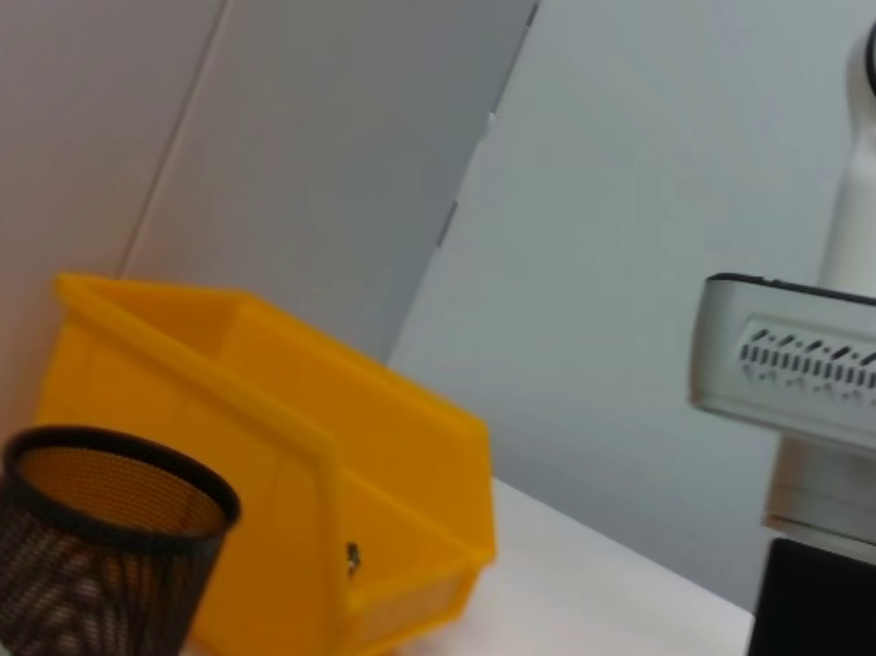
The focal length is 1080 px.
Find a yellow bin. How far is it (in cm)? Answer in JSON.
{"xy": [139, 371], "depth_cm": 51.0}
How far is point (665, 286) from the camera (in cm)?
96.9
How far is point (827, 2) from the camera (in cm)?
94.2
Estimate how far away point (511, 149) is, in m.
0.965
